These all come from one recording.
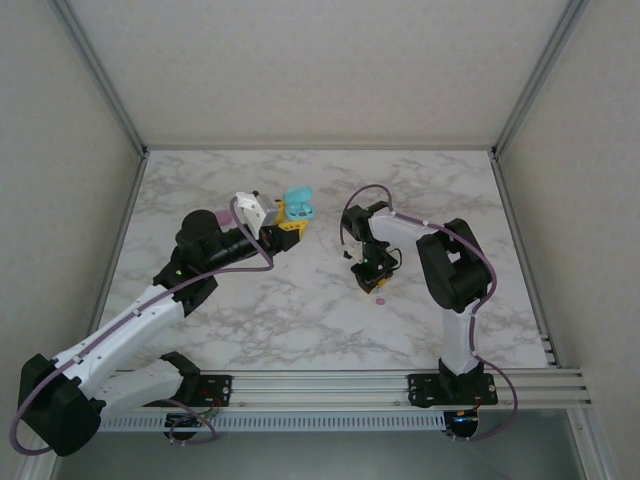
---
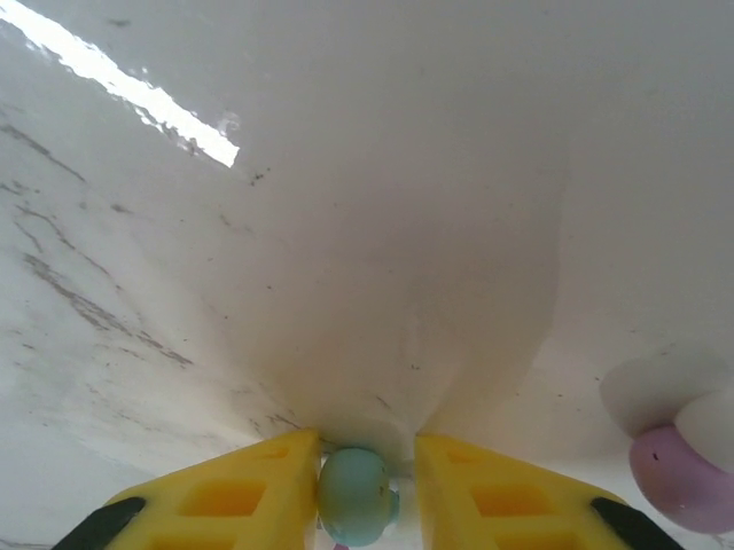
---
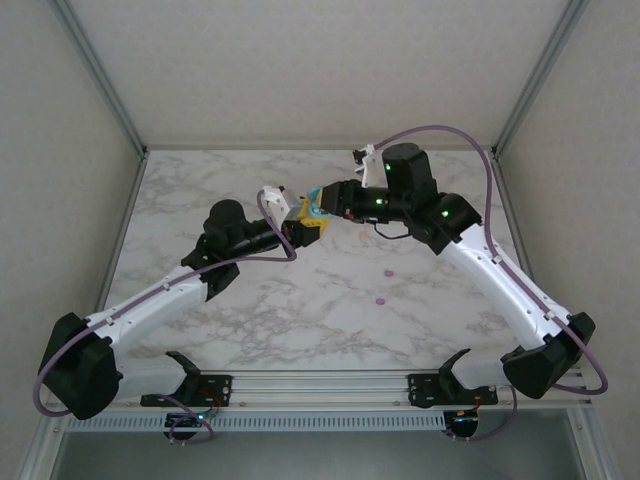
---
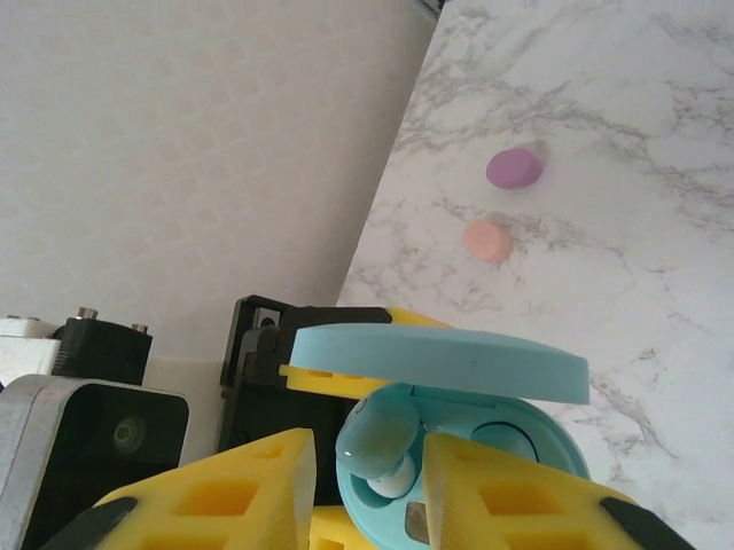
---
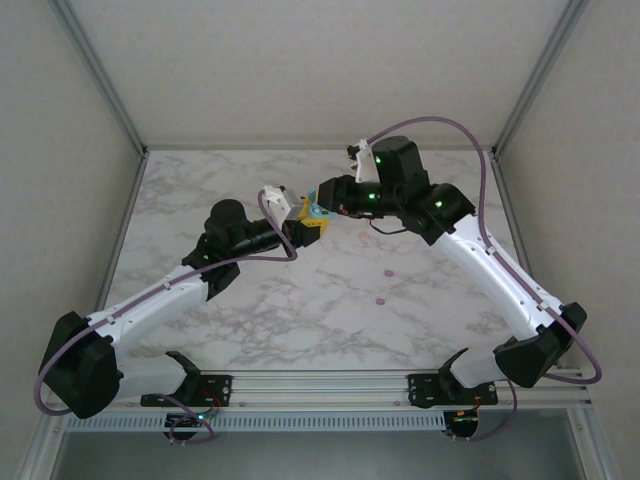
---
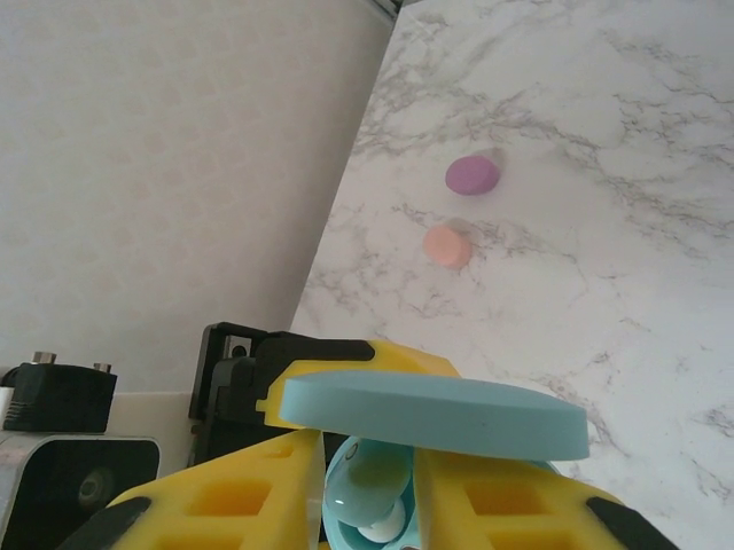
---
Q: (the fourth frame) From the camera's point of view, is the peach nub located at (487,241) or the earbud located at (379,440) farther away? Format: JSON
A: {"answer": "peach nub"}
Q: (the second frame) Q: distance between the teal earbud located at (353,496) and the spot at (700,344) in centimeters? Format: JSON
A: {"answer_cm": 6.3}
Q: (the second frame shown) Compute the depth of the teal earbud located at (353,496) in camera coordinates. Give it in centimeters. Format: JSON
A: {"answer_cm": 8.3}
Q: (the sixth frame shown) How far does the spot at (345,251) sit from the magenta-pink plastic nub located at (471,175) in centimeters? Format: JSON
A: {"answer_cm": 24.2}
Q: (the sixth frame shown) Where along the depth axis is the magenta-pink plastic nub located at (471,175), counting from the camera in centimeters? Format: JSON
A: {"answer_cm": 50.3}
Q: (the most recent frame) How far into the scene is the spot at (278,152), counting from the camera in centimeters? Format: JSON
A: {"answer_cm": 72.4}
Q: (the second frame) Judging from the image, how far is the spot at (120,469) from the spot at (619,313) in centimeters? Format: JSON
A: {"answer_cm": 11.0}
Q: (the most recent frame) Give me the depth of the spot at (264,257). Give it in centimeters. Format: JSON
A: {"answer_cm": 74.9}
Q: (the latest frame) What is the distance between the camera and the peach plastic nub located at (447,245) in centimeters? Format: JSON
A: {"answer_cm": 50.4}
